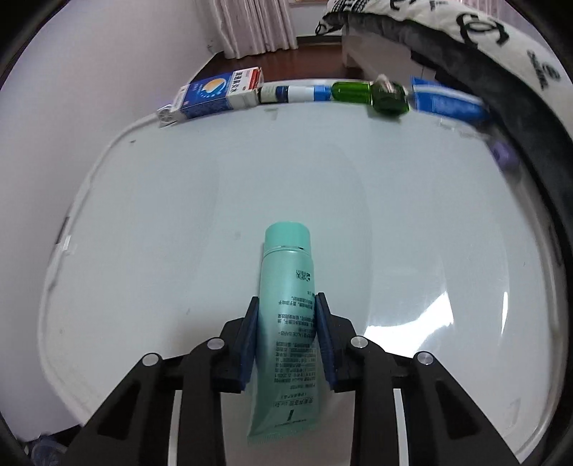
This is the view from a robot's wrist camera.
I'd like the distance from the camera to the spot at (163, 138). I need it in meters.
~0.226 m
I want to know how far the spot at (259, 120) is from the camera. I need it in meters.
~0.202 m
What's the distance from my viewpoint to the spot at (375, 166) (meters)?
~0.160 m
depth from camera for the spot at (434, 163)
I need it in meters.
~0.153 m
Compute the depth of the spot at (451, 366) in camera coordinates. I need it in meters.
~0.094 m
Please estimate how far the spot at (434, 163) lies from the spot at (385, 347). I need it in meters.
~0.157 m
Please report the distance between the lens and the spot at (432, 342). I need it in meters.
~0.104 m
